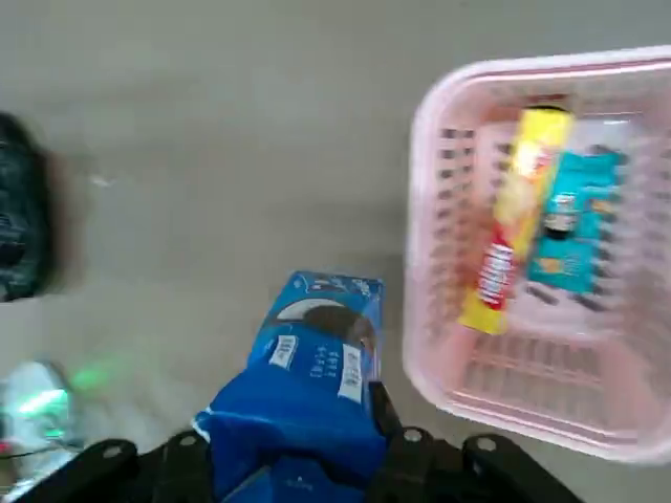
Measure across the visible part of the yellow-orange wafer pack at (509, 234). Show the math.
True size: about 19.5 cm
Edge pixels: (478, 329), (551, 108)
Size in the image = sqrt((551 - 478)^2 + (329 - 108)^2) = 233 px
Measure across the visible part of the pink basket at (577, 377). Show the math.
True size: about 27.3 cm
Edge pixels: (537, 58), (537, 437)
Size in the image = 437 - 58 = 379 px
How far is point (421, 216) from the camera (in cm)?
31.5
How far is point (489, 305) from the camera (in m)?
0.363
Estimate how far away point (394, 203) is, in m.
0.480
